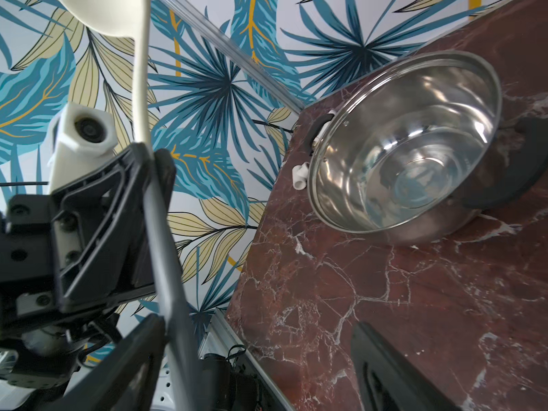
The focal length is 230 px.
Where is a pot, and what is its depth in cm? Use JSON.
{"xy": [412, 164], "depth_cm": 39.8}
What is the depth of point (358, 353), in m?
0.094
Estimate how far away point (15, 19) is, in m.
0.510
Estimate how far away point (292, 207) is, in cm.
64.3
